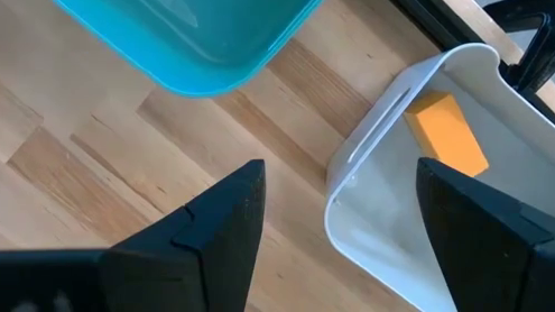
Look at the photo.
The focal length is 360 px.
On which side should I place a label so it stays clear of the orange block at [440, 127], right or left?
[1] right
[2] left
[2] left
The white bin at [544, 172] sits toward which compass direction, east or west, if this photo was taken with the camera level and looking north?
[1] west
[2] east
[2] east
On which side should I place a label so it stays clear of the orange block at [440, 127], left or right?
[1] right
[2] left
[2] left
